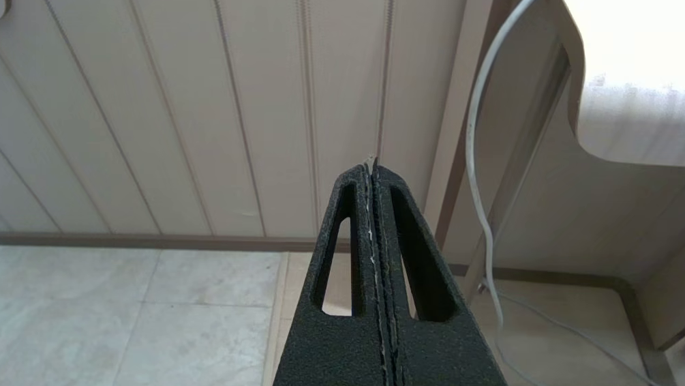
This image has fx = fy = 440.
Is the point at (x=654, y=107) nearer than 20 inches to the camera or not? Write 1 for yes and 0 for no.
1
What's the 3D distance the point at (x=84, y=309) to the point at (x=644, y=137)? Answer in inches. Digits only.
39
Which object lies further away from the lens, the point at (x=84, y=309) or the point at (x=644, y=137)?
point at (x=84, y=309)
